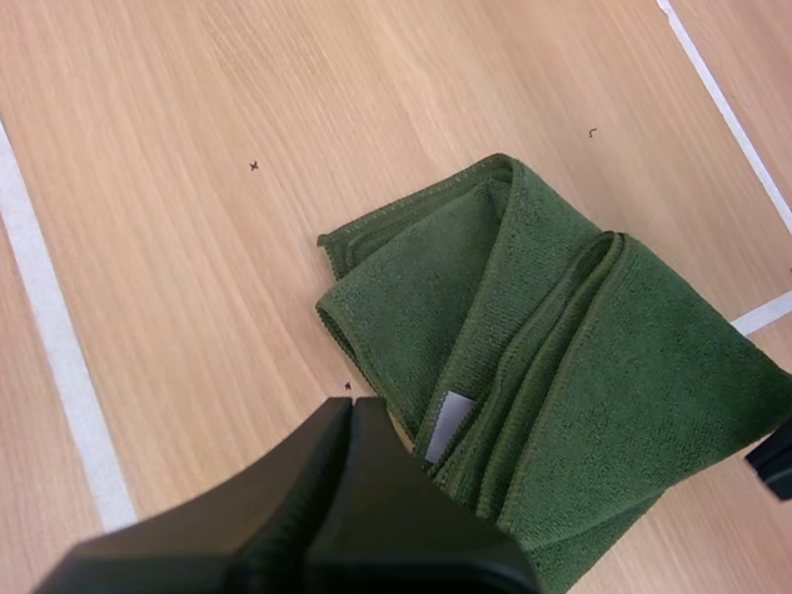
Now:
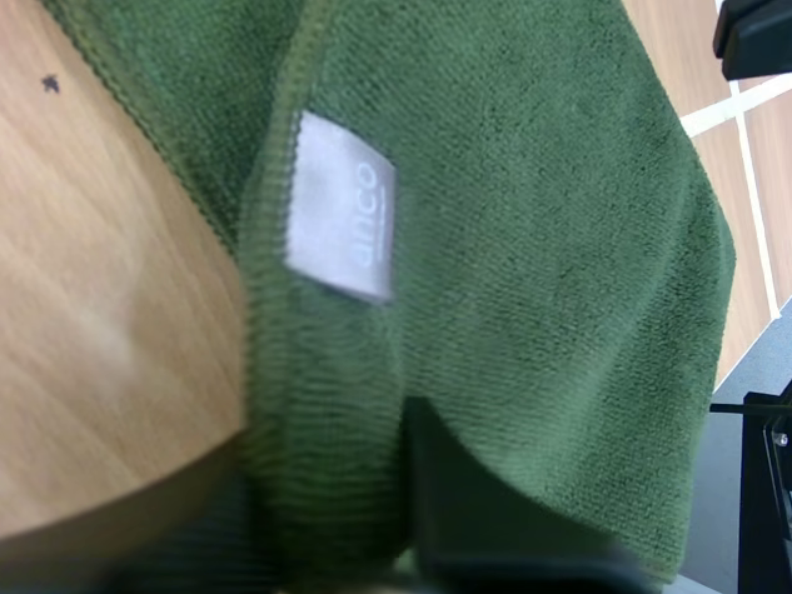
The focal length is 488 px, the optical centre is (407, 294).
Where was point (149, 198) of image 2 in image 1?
hidden
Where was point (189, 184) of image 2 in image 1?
[404, 426]
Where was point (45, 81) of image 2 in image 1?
[346, 386]
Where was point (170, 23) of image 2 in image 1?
[396, 357]
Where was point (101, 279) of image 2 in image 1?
hidden
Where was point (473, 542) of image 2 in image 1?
on the gripper
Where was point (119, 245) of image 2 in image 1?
hidden
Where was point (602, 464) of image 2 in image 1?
out of view
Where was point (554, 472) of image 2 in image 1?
out of view
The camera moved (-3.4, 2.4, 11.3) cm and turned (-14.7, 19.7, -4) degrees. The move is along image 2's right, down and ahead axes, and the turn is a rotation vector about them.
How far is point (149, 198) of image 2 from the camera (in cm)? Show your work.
Same point in image 1: hidden, so can't triangulate
Depth ≈ 11.0 cm
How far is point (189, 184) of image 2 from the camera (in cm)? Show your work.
Same point in image 1: (404, 426)
Lens distortion: small
With the camera's turn undone = (404, 426) rotated by (14.7, -19.7, 4) degrees = (226, 294)
Parallax in y = 294 - 184 = 110 px
Pixels from centre = 294 - 294 = 0 px
Depth = (focal length * move down - pixels from centre * move ahead) / parallax = (488 * 2.4 - 0 * 11.3) / 110 = (1171.2 - 0) / 110 = 1171.2 / 110 = 10.6 cm
